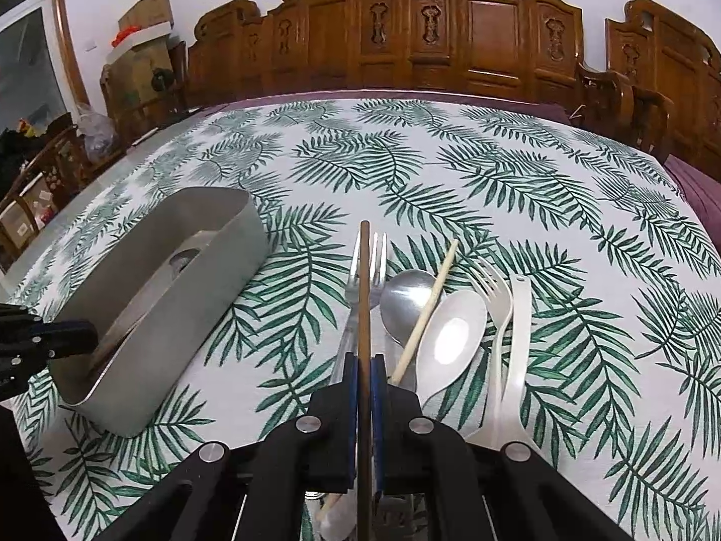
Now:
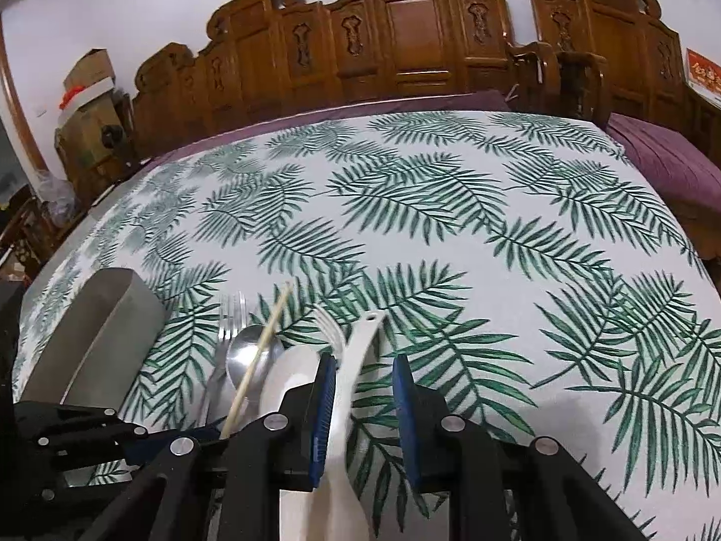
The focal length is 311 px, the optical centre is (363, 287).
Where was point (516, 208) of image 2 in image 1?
[608, 216]
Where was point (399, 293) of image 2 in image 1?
[532, 265]
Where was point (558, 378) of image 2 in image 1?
[651, 355]
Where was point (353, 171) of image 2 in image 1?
[460, 151]
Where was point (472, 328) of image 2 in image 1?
[591, 305]
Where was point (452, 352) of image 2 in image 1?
[580, 321]
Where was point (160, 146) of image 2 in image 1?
[210, 97]
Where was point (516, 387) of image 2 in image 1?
[625, 356]
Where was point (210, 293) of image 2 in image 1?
[327, 233]
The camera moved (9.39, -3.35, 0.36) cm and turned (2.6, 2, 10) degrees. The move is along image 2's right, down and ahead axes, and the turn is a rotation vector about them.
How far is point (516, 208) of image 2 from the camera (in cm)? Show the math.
Match in image 1: (608, 216)
Lens distortion: too large to triangulate
Depth by eye ≈ 25.7 cm
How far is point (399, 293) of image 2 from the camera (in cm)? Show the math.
Match in image 1: (532, 265)
Lens distortion: too large to triangulate
Depth by eye ≈ 21.6 cm
